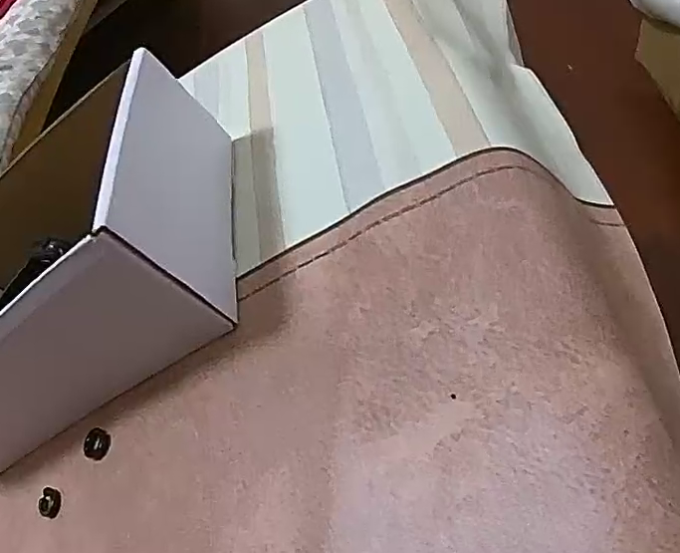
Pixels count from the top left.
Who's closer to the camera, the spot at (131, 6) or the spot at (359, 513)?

the spot at (359, 513)

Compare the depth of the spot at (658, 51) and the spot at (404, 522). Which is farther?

the spot at (658, 51)

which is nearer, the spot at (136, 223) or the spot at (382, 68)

the spot at (136, 223)

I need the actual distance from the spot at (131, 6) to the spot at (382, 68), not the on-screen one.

2.320m

